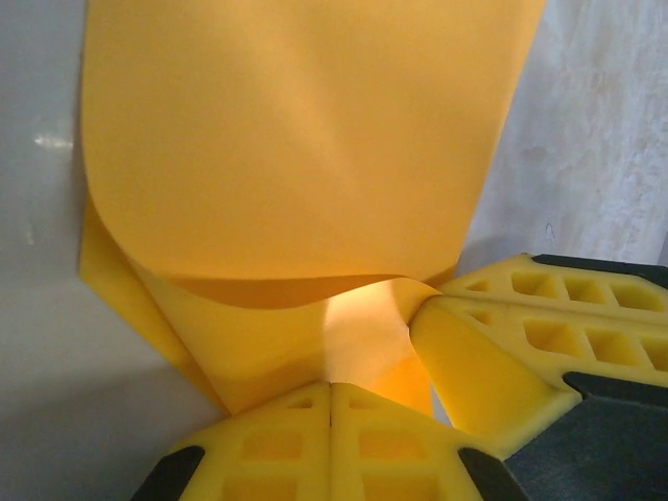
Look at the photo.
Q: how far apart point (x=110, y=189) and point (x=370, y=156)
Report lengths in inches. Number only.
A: 2.0
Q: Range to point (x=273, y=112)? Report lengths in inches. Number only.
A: 2.6
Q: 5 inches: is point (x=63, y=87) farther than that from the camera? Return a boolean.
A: false
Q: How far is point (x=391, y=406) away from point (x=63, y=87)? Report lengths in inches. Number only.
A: 2.8
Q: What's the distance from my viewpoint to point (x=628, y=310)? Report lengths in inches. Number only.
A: 3.8
